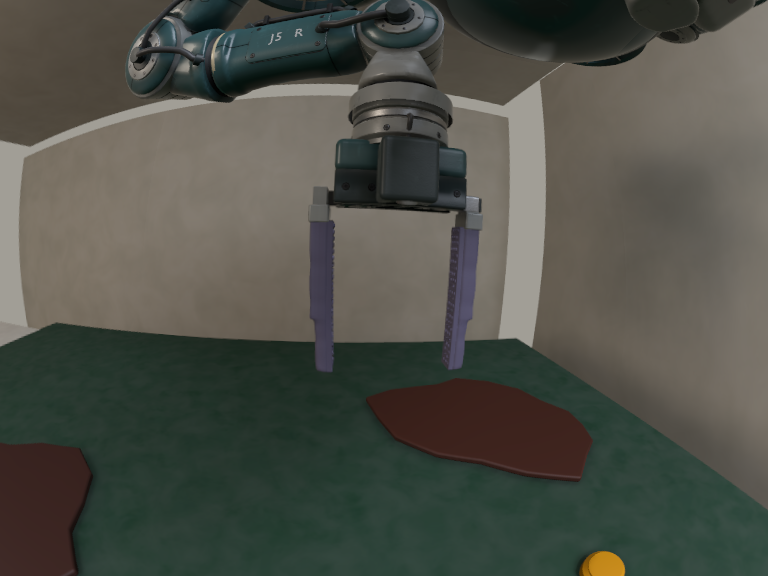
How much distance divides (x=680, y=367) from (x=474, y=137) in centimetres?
215.9

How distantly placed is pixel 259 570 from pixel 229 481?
144mm

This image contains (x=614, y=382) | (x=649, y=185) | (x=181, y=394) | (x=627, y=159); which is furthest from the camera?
(x=614, y=382)

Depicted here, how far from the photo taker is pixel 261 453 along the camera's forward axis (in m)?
0.38

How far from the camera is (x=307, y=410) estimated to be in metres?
0.51

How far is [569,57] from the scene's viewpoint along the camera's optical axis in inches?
8.19

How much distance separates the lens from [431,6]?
14.5 centimetres

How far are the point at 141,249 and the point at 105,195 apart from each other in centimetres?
70.6

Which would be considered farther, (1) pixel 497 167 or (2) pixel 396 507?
(1) pixel 497 167

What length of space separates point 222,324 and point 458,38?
264.6 centimetres

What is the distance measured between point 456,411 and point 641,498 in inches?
13.77

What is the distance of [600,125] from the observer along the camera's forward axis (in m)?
1.09

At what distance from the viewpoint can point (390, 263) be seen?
2.32 metres

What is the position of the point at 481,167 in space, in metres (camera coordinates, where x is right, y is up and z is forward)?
(0.788, 0.974, 2.275)

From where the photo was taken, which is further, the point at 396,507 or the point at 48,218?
the point at 48,218

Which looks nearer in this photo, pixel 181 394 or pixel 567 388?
pixel 181 394

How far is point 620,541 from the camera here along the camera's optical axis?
0.19 metres

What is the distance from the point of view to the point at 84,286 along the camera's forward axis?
1984 millimetres

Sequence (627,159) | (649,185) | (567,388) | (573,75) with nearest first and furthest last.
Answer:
(567,388), (649,185), (627,159), (573,75)

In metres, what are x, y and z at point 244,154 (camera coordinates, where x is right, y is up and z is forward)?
(-1.067, 1.021, 2.038)

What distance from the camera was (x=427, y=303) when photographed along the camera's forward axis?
7.905ft

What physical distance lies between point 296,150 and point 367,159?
88.13 inches

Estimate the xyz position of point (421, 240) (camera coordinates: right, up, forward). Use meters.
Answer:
(0.286, 0.362, 2.319)
